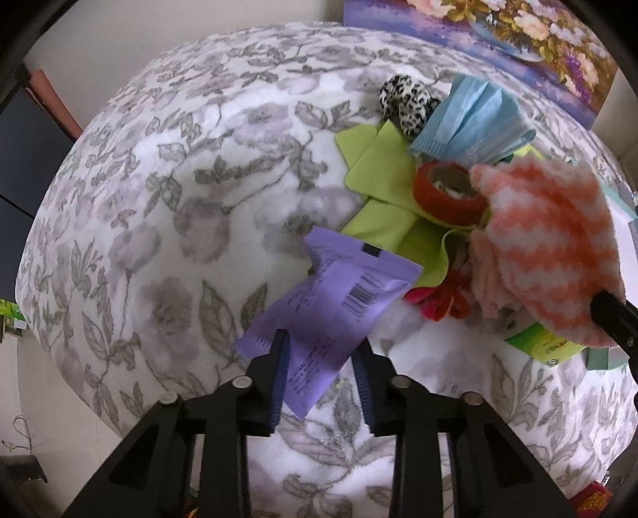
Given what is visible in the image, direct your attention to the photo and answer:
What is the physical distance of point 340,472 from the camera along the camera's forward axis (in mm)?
115

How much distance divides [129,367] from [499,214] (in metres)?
0.254

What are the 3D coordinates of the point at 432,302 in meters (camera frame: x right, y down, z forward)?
(0.063, 0.016, 0.123)

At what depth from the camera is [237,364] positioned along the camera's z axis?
0.140 meters

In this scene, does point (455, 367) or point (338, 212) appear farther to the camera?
point (338, 212)

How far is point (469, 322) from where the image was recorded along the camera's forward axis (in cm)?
13.7

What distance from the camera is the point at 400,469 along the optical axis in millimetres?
45

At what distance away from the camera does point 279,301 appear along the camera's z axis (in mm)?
128

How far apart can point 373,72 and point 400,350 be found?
0.284 meters

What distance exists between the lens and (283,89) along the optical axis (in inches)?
7.98

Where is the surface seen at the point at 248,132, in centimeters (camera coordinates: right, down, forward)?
(-6.4, -13.1, 19.2)

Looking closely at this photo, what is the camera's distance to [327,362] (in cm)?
11.3

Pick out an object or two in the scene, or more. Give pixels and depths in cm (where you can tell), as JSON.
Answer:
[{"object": "purple packet", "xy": [339, 295], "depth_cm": 11.1}, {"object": "lime cloth", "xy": [383, 171], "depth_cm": 16.3}, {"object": "floral blanket", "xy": [199, 199], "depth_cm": 17.5}, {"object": "red tape roll", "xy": [447, 191]}, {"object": "leopard-print scrunchie", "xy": [403, 104], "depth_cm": 15.2}]

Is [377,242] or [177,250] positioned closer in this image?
[377,242]

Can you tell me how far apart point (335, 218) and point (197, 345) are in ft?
0.416

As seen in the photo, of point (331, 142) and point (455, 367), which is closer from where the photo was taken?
point (455, 367)

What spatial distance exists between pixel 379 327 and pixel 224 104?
0.269m

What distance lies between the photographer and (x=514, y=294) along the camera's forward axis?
9.7 centimetres
